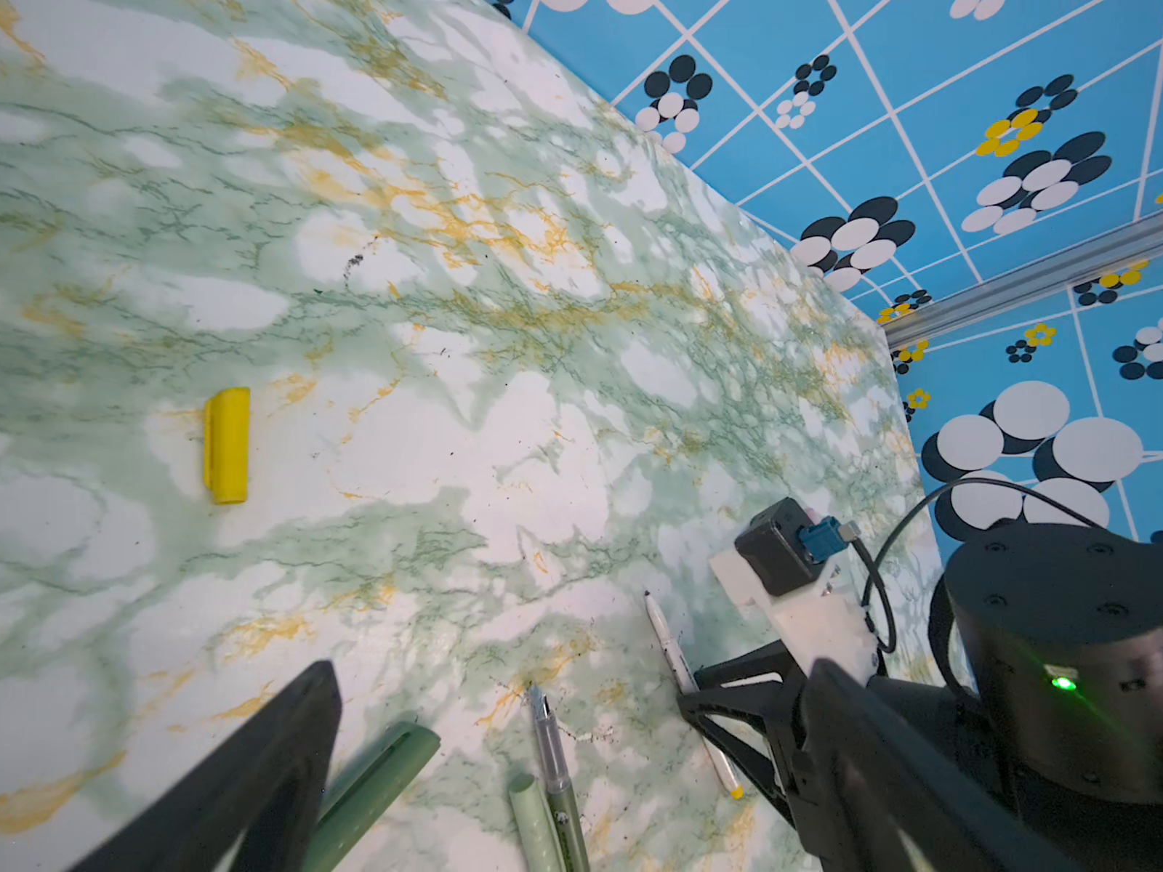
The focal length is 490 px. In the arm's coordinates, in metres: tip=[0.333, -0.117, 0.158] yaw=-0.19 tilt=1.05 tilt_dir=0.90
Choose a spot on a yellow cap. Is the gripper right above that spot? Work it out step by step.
Yellow cap: pixel (227, 445)
Going straight down, the gripper lands at: (340, 662)
Offset right in the image: about -0.056 m
Offset up in the image: about 0.072 m
Image right, in the arm's axes = (cos(yaw), sin(yaw)) = (cos(-0.19), sin(-0.19)) = (0.982, -0.189)
Image up, in the arm's axes = (-sin(yaw), cos(yaw)) = (0.189, 0.982)
Move = offset right * image right + offset up * image up = -0.056 * (0.982, -0.189) + 0.072 * (0.189, 0.982) = (-0.041, 0.081) m
Goal = tip + move = (0.333, -0.117) + (-0.041, 0.081) = (0.292, -0.036) m
Length of the move = sqrt((-0.041)^2 + 0.081^2) = 0.091 m
Lined up (within 0.02 m)? 0.091 >= 0.02, so no
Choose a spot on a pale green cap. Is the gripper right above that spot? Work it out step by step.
Pale green cap: pixel (530, 827)
Going straight down, the gripper lands at: (340, 662)
Offset right in the image: about 0.090 m
Offset up in the image: about -0.063 m
Image right, in the arm's axes = (cos(yaw), sin(yaw)) = (cos(-0.19), sin(-0.19)) = (0.982, -0.189)
Image up, in the arm's axes = (-sin(yaw), cos(yaw)) = (0.189, 0.982)
Move = offset right * image right + offset up * image up = 0.090 * (0.982, -0.189) + (-0.063) * (0.189, 0.982) = (0.076, -0.079) m
Goal = tip + move = (0.333, -0.117) + (0.076, -0.079) = (0.409, -0.196) m
Length of the move = sqrt(0.076^2 + (-0.079)^2) = 0.110 m
Lined up (within 0.02 m)? 0.110 >= 0.02, so no
